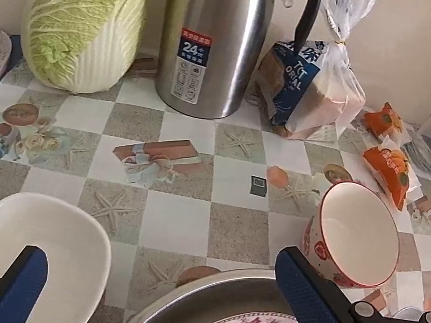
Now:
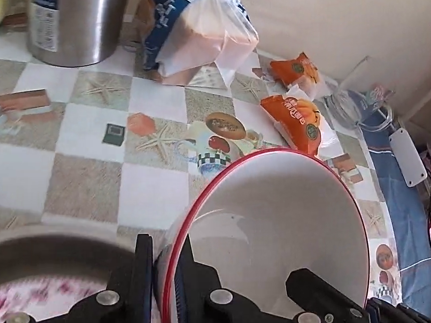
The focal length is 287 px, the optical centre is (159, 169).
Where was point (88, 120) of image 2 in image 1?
[235, 172]
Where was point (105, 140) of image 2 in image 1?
[252, 191]
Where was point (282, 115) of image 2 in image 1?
[380, 165]
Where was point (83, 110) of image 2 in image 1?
[229, 163]
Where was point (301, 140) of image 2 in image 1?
[395, 187]
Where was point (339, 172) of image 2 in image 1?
[420, 212]
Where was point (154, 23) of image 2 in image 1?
[284, 84]
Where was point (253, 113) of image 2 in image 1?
[356, 163]
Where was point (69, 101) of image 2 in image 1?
[215, 154]
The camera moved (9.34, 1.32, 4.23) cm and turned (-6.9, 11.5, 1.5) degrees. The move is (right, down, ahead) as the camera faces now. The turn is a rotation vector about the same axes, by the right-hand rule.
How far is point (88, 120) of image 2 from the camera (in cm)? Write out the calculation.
Match in image 1: (235, 172)
Lens distortion: small
Corrected for the turn = (235, 172) rotated by (6.9, -11.5, -1.5) degrees = (176, 136)
Shift in x = 176 - 88 = 88 px
Pixels from centre = 176 - 159 = 17 px
Depth = (focal length * move right - pixels from centre * move ahead) / shift = (287 * 9.34 - 17 * 4.23) / 88 = (2680.58 - 71.91) / 88 = 2608.67 / 88 = 29.6 cm
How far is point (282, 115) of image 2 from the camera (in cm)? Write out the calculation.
Match in image 1: (380, 165)
Lens distortion: too large to triangulate
Depth ≈ 33.9 cm
